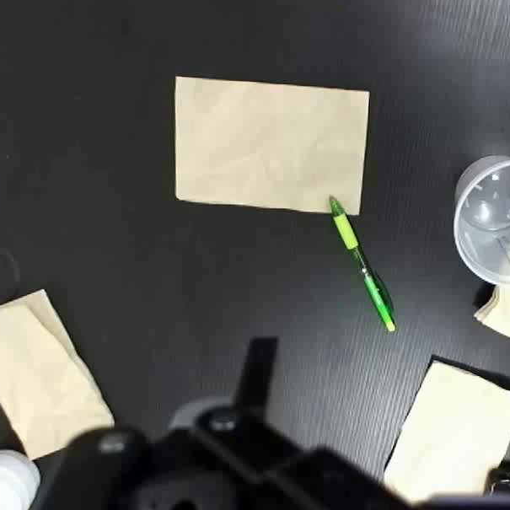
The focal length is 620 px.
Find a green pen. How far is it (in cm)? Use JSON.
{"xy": [378, 291], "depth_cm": 57.9}
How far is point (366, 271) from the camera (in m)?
0.573
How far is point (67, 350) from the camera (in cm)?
62.8
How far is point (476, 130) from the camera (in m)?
0.529
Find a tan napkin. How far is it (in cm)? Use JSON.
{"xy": [269, 137], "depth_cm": 54.2}
